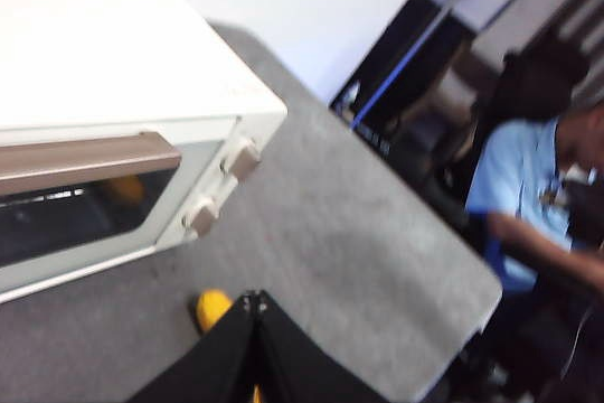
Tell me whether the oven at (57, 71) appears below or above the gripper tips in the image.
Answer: Above.
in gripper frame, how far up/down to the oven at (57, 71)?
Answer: Up: 1.6 in.
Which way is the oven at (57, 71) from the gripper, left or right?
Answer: Left.
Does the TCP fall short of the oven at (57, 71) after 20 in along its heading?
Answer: No.
